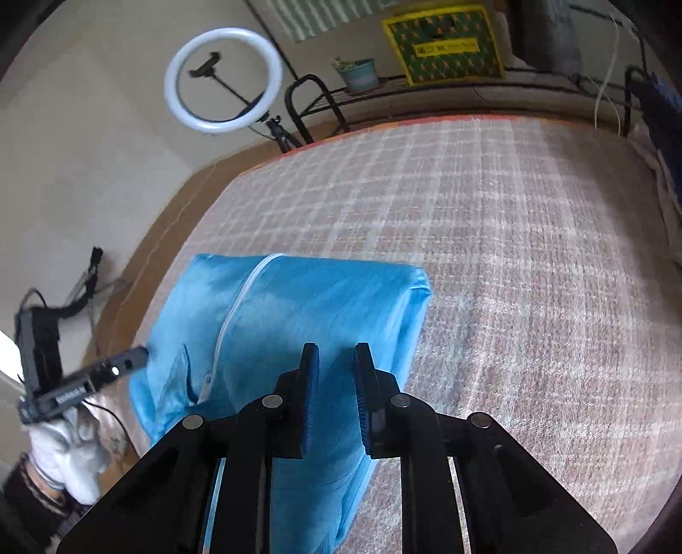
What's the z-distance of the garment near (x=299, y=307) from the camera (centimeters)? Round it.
Around 17 centimeters
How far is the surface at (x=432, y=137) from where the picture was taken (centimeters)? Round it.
Around 32 centimeters
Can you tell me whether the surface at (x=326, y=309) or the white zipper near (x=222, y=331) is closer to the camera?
The surface at (x=326, y=309)
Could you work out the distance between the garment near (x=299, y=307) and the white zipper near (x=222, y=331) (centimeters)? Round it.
Around 7 centimeters
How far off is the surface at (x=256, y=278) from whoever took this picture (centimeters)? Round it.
Around 21 centimeters
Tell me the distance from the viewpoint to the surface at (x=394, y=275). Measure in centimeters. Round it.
Around 17 centimeters
